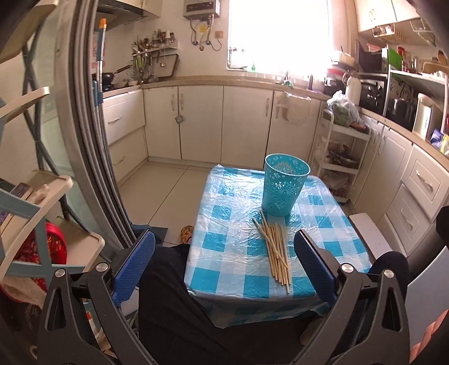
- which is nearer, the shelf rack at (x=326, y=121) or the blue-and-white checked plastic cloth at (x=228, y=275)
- the blue-and-white checked plastic cloth
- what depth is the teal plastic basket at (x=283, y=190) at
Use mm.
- 444 mm
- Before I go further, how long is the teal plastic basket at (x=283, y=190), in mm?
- 190 mm
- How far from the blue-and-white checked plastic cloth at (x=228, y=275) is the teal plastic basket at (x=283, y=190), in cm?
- 25.8 cm
